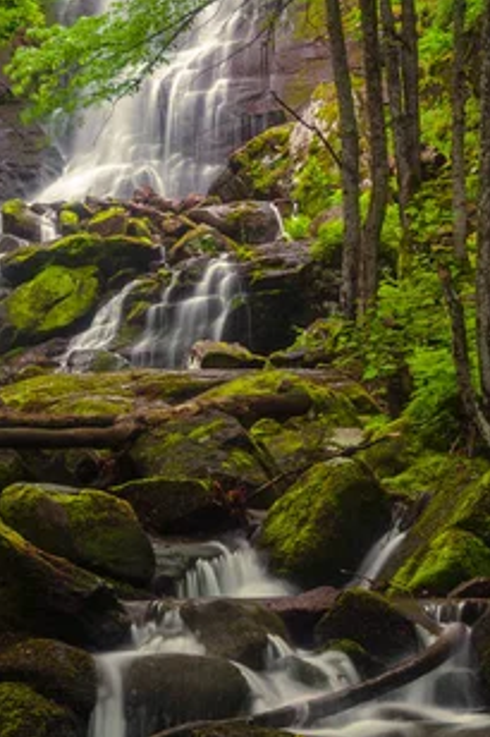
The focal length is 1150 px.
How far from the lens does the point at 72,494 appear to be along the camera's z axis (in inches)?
344

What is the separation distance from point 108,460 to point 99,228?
14.4 metres

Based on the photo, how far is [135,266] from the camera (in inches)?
894

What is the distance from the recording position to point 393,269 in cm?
1642

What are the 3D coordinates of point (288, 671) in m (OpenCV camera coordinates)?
(0.27, 1.86, 7.21)

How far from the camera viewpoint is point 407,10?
14595mm

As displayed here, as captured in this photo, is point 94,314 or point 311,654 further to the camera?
point 94,314

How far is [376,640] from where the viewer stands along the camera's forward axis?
735 centimetres

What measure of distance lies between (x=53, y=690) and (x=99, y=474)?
13.3ft

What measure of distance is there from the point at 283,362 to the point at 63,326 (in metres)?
7.29

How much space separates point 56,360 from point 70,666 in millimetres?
13619

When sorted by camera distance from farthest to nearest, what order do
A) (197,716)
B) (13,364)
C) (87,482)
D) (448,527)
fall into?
1. (13,364)
2. (87,482)
3. (448,527)
4. (197,716)

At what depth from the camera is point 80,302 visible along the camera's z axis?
859 inches

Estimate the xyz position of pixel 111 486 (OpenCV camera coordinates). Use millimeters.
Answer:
(-1188, 1046, 10324)

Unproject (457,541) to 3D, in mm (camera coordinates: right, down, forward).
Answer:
(1422, 1154, 7740)

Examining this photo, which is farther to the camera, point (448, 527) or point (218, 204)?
point (218, 204)

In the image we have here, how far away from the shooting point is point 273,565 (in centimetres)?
900

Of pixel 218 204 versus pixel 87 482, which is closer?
pixel 87 482

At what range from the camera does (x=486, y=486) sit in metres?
7.86

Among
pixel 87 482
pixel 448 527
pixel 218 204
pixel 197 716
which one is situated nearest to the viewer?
pixel 197 716

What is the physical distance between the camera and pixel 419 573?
7.86 meters

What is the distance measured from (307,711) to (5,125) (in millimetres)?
29760

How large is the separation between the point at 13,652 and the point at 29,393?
7.76 metres
